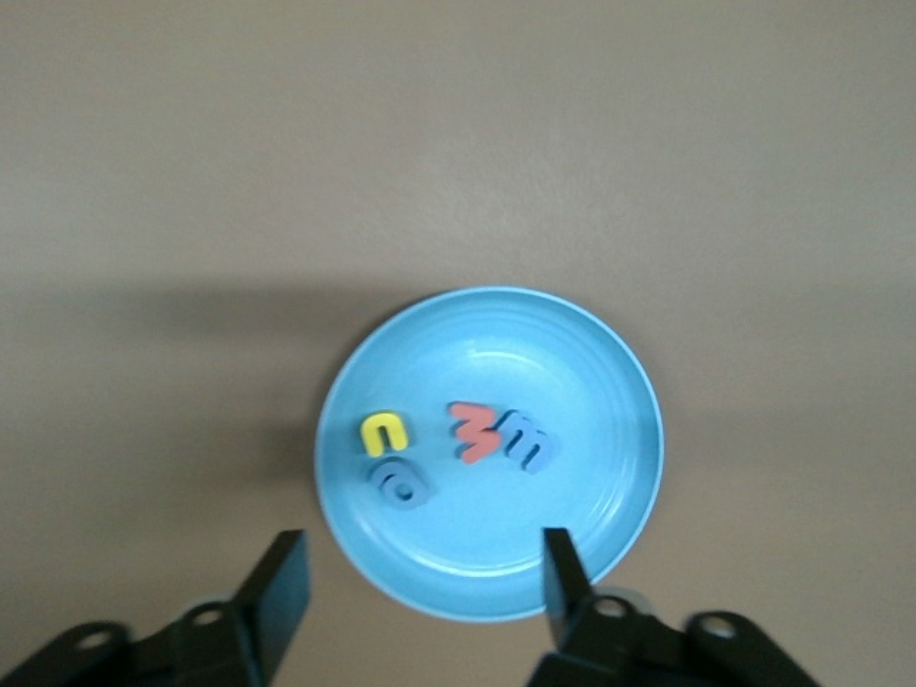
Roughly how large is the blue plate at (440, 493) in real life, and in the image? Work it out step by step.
Physical size ≈ 19.7 cm
Edges: (317, 454), (661, 454)
Size in the image = 661 - 317 = 344 px
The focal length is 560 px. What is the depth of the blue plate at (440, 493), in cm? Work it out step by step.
Distance from the camera = focal length × physical size / size in the image = 560 × 19.7 / 344 = 32.1 cm
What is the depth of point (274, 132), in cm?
29.9
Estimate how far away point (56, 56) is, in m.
0.284
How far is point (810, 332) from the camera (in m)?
0.342
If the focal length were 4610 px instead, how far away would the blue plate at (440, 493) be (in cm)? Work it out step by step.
Distance from the camera = focal length × physical size / size in the image = 4610 × 19.7 / 344 = 264.0 cm
